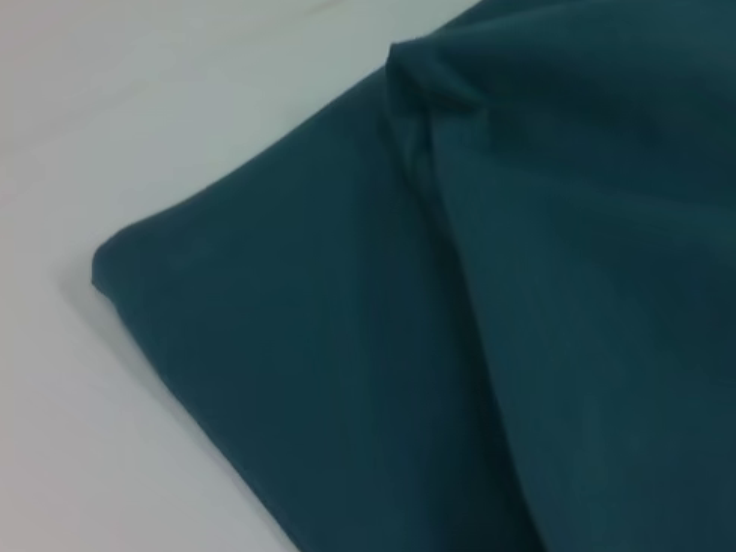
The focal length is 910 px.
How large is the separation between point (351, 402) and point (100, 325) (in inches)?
3.12

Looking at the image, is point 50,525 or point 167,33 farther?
point 167,33

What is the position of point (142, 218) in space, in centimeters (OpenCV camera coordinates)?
(-7.0, -1.8, 28.7)

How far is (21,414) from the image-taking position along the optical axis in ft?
0.84

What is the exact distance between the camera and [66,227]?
0.29m

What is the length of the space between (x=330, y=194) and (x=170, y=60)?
0.09 metres

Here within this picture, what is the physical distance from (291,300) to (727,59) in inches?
5.95

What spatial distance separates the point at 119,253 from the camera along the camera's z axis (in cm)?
27.4

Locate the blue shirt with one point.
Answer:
[595, 340]

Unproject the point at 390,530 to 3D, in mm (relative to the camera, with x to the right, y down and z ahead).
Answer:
(6, 62, 225)

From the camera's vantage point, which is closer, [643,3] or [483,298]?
[483,298]

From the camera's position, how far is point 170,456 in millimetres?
244

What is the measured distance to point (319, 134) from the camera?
0.30 meters

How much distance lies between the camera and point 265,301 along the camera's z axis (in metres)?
0.26

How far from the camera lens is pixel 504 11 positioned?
31.3cm

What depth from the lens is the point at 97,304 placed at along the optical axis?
0.27 metres

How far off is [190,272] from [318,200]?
0.04m
